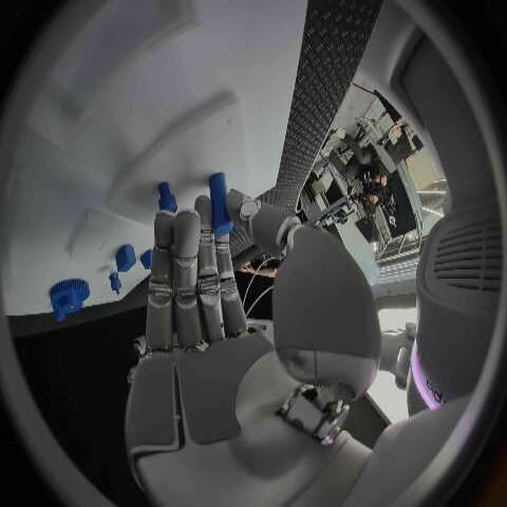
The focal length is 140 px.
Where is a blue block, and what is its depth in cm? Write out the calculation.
Pixel: (126, 258)
Edges: (124, 245), (127, 271)
Apparent size = √((127 - 124)² + (271 - 245)²) = 26 px
Real size ≈ 2.1 cm
Distance = focal length · real size / apparent size = 140 · 2.1 / 26 = 11.3 cm
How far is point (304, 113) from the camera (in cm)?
11.3
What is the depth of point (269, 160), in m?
0.153
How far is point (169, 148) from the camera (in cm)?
7.2
